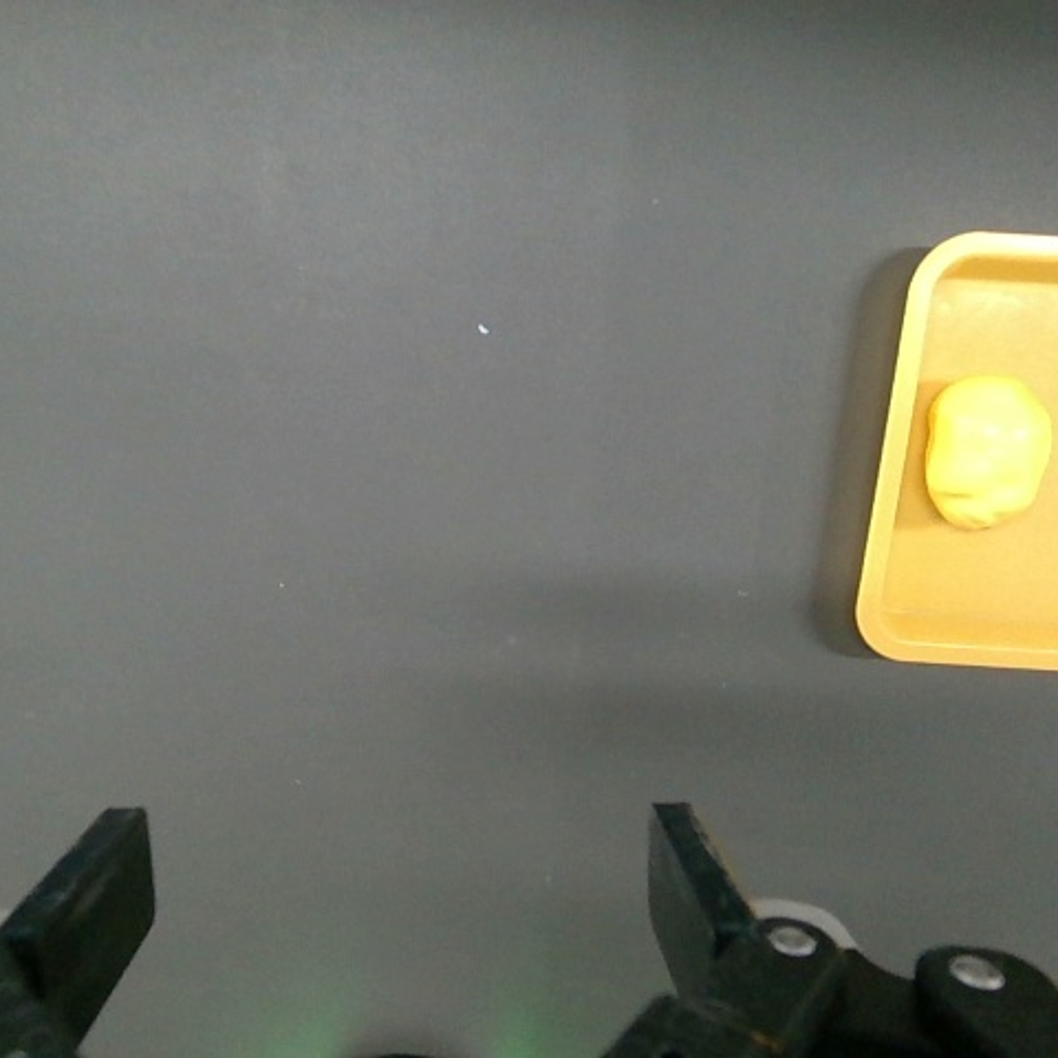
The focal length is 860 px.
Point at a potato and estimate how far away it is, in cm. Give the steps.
Position in the image: (988, 450)
Opposite edges: (988, 375), (988, 527)
Span in the image = 527 - 375 = 152 px
Physical span ≈ 9.0 cm
Distance = focal length · physical span / span in the image = 860 · 9.0 / 152 = 50.9 cm
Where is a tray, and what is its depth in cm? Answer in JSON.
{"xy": [891, 552], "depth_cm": 56.0}
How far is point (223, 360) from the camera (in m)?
0.547
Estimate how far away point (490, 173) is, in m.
0.518
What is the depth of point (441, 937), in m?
0.639
